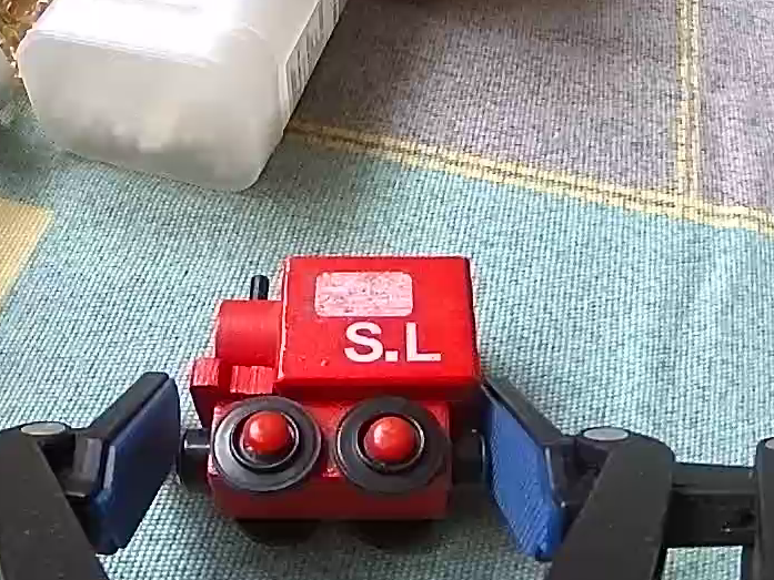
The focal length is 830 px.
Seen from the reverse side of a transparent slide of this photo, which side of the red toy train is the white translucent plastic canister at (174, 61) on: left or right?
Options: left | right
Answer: right
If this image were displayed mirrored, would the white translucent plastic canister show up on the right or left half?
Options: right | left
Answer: right
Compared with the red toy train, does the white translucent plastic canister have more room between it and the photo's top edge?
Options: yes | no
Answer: no
